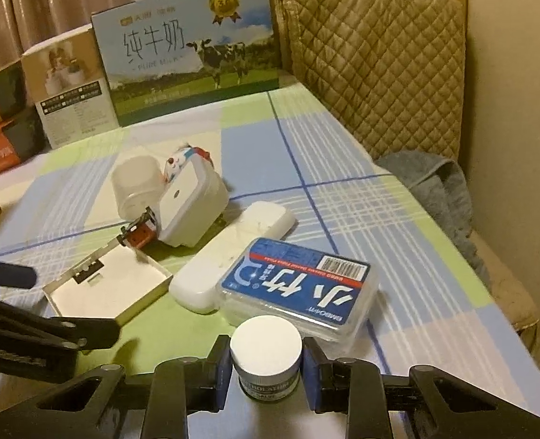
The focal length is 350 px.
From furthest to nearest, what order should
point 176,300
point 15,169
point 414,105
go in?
1. point 414,105
2. point 15,169
3. point 176,300

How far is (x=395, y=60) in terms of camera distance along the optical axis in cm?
65.4

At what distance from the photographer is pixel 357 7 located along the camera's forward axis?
59.3 cm

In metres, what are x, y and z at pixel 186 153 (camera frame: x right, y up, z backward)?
(-0.075, 0.061, -0.314)

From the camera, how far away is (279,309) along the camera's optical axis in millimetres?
181

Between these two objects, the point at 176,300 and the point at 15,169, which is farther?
the point at 15,169

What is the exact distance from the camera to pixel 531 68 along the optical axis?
0.531 m

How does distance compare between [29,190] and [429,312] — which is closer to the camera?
[429,312]

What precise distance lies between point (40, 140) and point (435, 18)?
0.809m

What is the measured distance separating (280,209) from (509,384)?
0.676 feet

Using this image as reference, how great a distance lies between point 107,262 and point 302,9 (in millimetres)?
559

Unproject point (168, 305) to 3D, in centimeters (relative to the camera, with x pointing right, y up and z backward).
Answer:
(-7.0, -5.8, -23.2)

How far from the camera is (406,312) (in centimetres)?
20.4

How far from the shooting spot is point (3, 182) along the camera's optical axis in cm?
46.5

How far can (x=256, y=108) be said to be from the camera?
0.516 metres

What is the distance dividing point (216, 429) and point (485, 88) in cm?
87.0

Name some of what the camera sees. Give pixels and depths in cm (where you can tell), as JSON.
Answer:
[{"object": "white case", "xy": [230, 256]}, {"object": "small white-capped jar", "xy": [266, 358], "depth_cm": 12.3}, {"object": "blue-labelled floss box", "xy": [300, 294], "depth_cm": 18.6}]

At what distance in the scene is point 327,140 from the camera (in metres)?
0.405
